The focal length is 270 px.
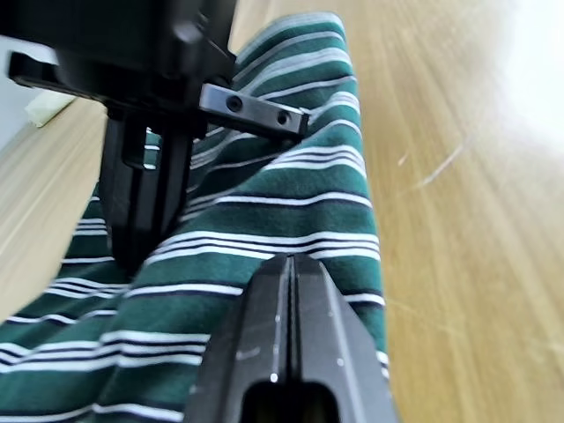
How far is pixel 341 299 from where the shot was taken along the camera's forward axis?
0.073 meters

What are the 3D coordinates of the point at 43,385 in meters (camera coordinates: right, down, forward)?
(-0.093, 0.059, 0.100)

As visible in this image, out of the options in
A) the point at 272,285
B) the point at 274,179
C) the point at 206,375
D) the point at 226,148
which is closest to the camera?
the point at 206,375

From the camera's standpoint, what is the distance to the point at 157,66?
0.069m

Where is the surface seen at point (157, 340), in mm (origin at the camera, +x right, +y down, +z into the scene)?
(-42, 36, 86)

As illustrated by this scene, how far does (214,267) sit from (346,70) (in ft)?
0.440

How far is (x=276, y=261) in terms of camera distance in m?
0.088

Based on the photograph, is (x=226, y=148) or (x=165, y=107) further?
(x=226, y=148)

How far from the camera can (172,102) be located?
0.335ft

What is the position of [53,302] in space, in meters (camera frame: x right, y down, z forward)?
(-0.113, 0.035, 0.128)

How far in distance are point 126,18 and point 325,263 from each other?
3.23 inches

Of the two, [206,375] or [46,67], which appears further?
[46,67]

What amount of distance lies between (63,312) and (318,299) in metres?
0.122

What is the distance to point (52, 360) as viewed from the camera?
104 mm

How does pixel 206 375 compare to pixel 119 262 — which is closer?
pixel 206 375

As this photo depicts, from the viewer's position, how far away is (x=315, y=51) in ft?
0.541

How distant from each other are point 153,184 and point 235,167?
4.0 cm

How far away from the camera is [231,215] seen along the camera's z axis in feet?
0.339

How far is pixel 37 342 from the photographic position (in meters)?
0.114

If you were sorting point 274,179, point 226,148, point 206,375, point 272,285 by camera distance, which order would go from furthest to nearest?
point 226,148 > point 274,179 > point 272,285 > point 206,375

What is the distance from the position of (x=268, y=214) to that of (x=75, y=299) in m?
0.103

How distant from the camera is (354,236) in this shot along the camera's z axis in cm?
9.2

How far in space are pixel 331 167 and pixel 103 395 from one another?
0.365 feet
